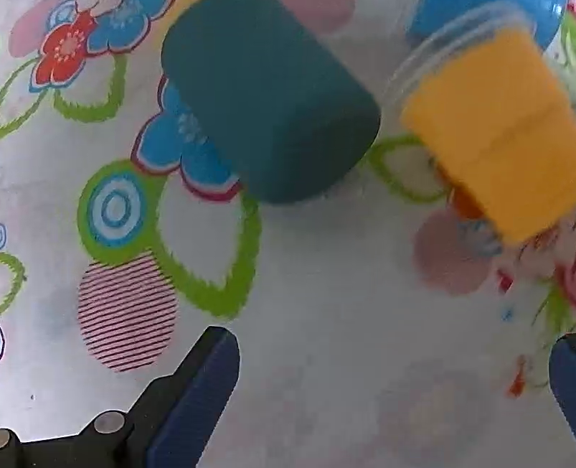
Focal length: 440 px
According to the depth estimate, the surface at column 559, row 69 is 20.5 cm from the camera.
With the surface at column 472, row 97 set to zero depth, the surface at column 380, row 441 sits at 2.4 cm.
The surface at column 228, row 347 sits 11.7 cm from the camera.
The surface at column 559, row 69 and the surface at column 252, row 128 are 18.0 cm apart.
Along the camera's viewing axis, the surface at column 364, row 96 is 17.0 cm out.
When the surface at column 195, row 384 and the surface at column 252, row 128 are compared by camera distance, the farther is the surface at column 252, row 128.
